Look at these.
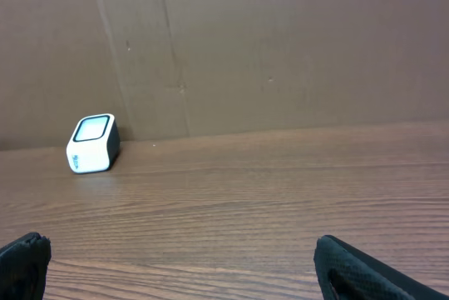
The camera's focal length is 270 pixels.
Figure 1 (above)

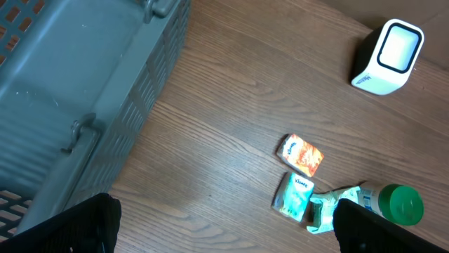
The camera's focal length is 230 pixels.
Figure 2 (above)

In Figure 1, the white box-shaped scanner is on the left.
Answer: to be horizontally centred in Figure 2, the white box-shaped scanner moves left.
